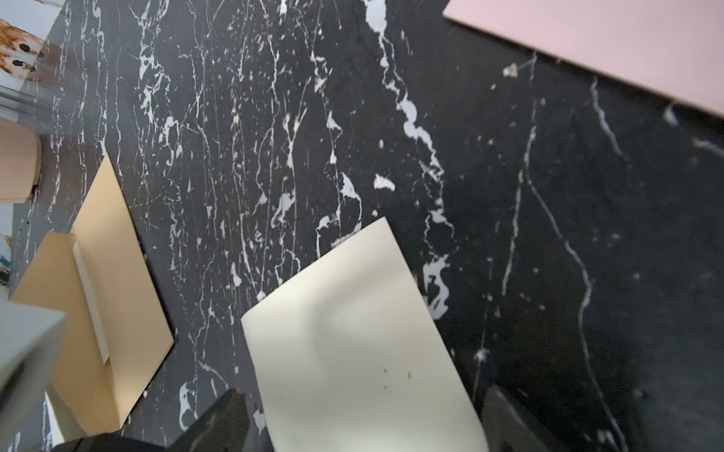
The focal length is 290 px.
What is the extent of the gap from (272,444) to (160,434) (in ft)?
0.388

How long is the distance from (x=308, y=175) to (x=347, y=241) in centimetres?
4.2

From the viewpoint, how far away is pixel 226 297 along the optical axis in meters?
0.178

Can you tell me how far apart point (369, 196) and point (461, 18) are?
7.5 centimetres

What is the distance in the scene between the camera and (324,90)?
15.1cm

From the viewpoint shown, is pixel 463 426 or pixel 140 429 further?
pixel 140 429

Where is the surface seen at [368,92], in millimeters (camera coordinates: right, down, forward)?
(3, -58, 136)

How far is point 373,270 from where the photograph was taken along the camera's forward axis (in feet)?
0.405

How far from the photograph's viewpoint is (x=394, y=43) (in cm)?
13.1

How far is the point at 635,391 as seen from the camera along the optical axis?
3.04 inches

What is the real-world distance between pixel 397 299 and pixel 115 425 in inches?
10.76

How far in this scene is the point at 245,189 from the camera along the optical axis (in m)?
0.177

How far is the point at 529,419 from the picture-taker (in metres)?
0.071

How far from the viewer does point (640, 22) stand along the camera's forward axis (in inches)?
3.39

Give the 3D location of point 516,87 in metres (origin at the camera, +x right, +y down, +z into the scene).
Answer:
(0.055, -0.046, 0.103)

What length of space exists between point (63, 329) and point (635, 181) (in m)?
0.163

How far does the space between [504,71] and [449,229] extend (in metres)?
0.057

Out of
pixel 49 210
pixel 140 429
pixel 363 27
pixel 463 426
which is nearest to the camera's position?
pixel 463 426

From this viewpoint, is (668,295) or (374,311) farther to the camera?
(374,311)

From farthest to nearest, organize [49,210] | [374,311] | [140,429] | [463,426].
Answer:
[49,210]
[140,429]
[374,311]
[463,426]

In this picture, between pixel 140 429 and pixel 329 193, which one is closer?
pixel 329 193

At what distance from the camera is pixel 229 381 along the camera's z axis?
16.8 centimetres

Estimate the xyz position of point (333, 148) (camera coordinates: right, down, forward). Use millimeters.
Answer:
(-14, -36, 143)
